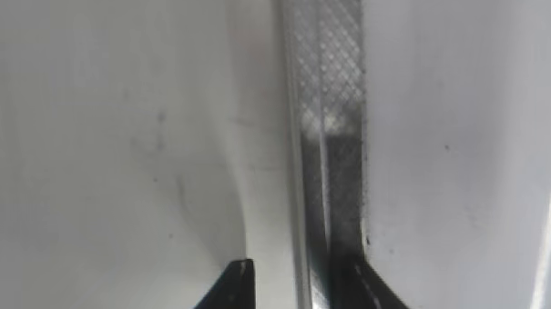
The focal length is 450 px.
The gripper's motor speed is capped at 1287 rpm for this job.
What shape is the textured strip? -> Long, narrow and straight
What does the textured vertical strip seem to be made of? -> Probably metal
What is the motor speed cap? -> 1287 rpm
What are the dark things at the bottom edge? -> They look like the tips of the gripper's black fingers.
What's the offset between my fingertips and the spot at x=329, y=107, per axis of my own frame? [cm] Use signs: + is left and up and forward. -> (-0.9, 5.1, 1.2)
